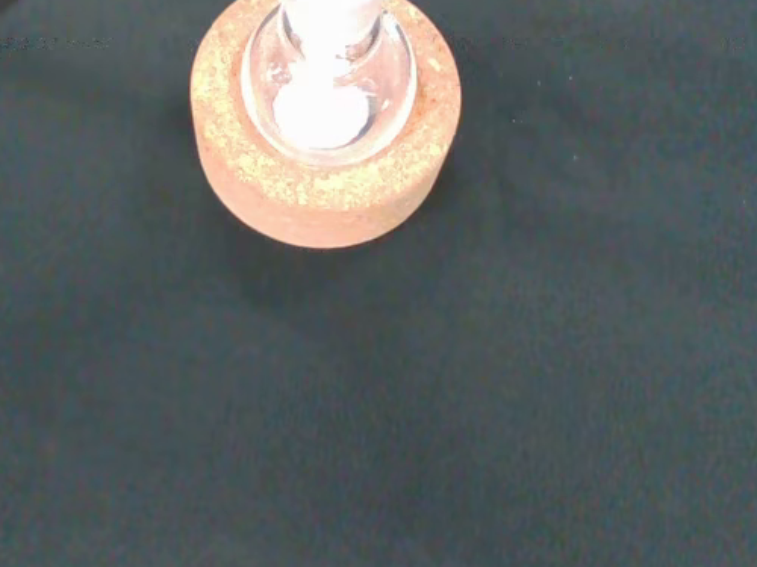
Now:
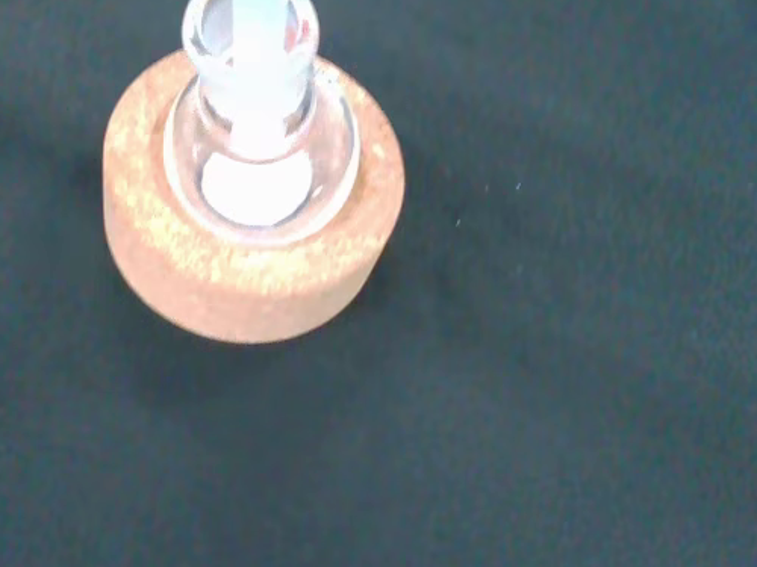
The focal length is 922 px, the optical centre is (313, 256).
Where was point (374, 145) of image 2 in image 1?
[430, 59]
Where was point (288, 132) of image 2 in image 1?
[350, 66]
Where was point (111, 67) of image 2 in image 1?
[183, 9]
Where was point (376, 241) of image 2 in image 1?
[439, 149]
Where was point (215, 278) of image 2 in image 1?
[302, 201]
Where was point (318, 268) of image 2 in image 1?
[391, 180]
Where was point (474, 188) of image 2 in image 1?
[528, 84]
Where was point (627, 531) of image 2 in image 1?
[683, 384]
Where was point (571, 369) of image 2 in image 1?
[627, 246]
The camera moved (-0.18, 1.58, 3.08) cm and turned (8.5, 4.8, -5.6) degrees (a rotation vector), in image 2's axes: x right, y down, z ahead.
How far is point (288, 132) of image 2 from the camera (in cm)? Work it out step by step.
Same point in image 1: (350, 66)
Lens distortion: small
With the camera's turn undone = (350, 66) rotated by (-8.5, -4.8, 5.6) degrees = (284, 206)
Disparity in y = 206 - 132 = 74 px
Pixels from centre = 206 - 256 = -50 px
Depth = (focal length * move down - pixels from centre * move ahead) / disparity = (922 * 1.58 - (-50) * 3.08) / 74 = (1456.76 - (-154)) / 74 = 1610.76 / 74 = 21.8 cm
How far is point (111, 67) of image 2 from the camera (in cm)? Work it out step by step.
Same point in image 1: (183, 9)
Lens distortion: small
With the camera's turn undone = (183, 9) rotated by (-8.5, -4.8, 5.6) degrees = (126, 133)
Disparity in y = 133 - 67 = 66 px
Pixels from centre = 133 - 256 = -123 px
Depth = (focal length * move down - pixels from centre * move ahead) / disparity = (922 * 1.58 - (-123) * 3.08) / 66 = (1456.76 - (-378.84)) / 66 = 1835.6 / 66 = 27.8 cm
